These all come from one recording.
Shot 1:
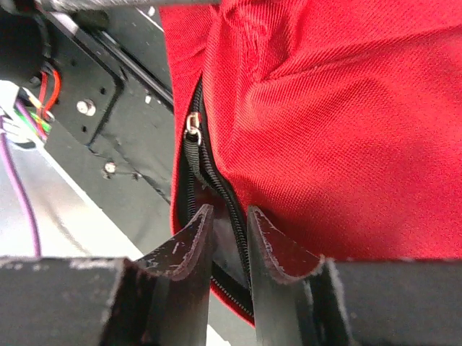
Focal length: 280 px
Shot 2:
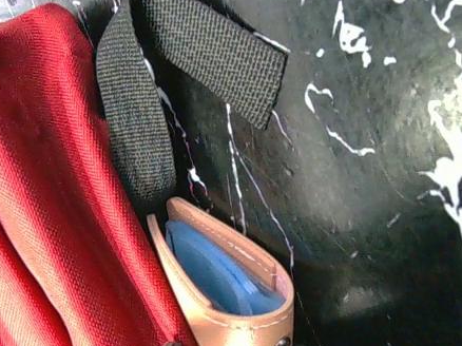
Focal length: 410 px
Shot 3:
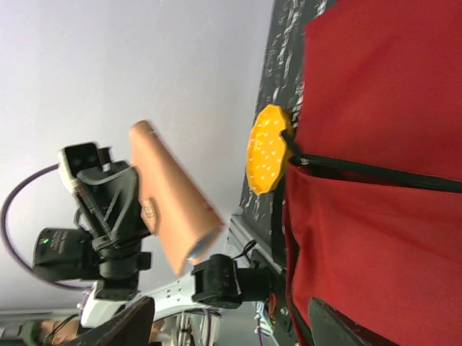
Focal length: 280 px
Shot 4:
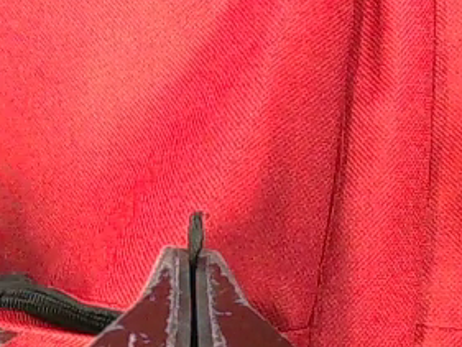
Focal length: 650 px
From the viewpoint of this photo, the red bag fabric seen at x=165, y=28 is 21.8 cm away.
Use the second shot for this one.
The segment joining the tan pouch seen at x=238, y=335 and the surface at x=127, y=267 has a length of 5.1 cm.
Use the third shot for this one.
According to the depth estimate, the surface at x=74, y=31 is 61.5 cm from the camera.
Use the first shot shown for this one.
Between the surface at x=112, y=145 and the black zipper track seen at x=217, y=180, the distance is 13.8 cm.
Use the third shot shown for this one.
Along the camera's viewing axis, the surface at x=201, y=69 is 71.9 cm out.
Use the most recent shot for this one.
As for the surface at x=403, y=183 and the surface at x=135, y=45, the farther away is the surface at x=135, y=45.
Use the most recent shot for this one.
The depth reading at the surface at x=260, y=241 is 18.3 cm.
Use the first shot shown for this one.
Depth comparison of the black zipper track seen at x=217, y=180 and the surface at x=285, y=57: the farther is the black zipper track seen at x=217, y=180.
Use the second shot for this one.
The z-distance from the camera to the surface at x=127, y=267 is 13.4 cm.
